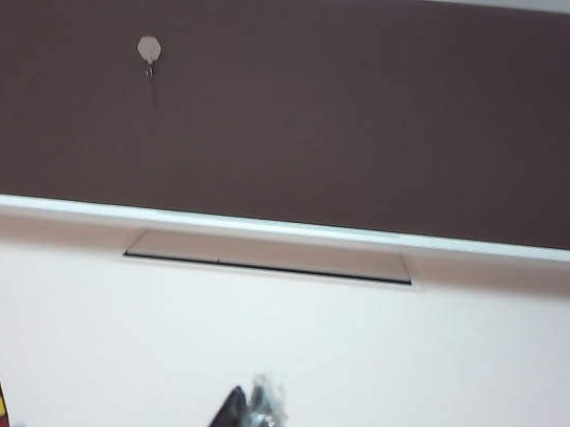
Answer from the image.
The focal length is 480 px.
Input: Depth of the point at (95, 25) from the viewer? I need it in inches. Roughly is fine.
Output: 25 inches
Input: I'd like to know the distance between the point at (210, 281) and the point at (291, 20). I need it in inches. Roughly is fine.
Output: 14 inches
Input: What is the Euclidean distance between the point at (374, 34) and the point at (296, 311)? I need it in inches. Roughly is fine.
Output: 15 inches
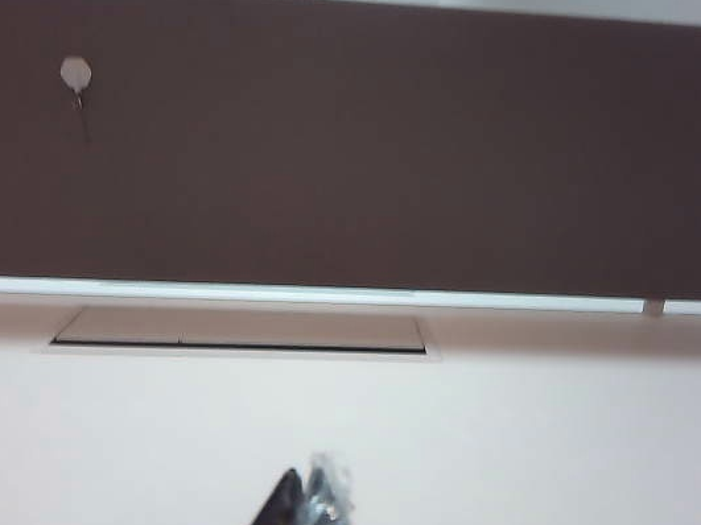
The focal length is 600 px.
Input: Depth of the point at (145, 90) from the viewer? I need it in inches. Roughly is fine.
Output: 25 inches
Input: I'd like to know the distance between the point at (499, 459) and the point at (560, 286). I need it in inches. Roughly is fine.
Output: 13 inches
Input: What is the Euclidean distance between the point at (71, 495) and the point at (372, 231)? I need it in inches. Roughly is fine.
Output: 16 inches
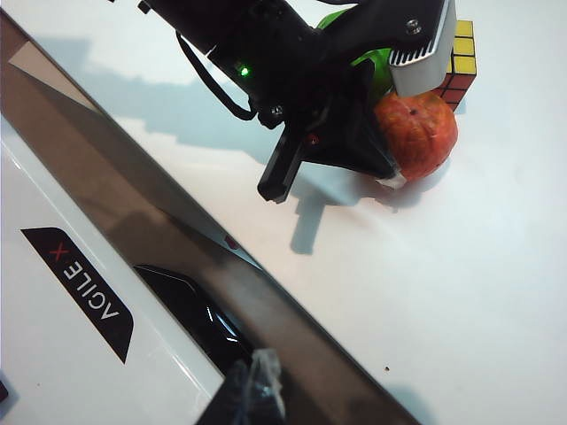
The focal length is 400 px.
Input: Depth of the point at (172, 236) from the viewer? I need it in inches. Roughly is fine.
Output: 46 inches
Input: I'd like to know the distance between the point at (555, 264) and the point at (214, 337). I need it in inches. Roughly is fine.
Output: 31 inches
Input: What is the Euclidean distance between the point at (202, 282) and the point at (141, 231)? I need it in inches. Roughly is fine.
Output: 9 inches
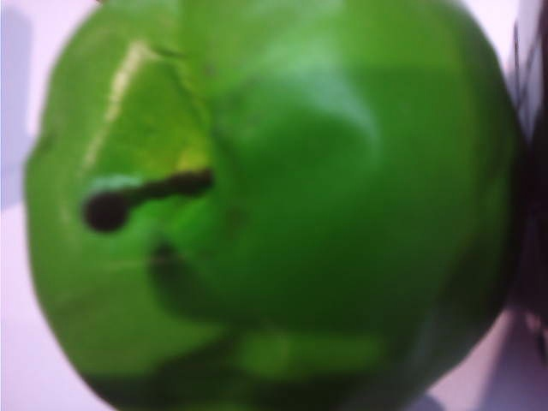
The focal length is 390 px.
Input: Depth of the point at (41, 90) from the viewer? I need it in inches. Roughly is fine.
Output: 7 inches
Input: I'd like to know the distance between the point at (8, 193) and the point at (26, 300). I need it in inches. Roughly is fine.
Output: 2 inches
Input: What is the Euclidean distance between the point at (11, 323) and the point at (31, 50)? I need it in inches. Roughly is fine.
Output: 5 inches
